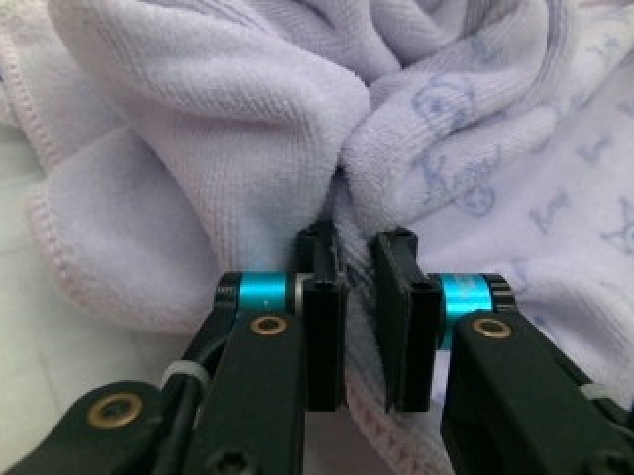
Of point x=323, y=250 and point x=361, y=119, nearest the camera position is point x=323, y=250.
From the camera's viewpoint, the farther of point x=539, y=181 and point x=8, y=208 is point x=539, y=181.
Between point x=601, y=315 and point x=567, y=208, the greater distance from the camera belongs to point x=567, y=208.
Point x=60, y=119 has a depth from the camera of 105mm.
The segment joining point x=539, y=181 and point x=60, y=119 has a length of 150mm.
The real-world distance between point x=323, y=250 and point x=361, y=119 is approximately 42mm.
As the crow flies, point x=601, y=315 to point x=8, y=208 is 161mm.
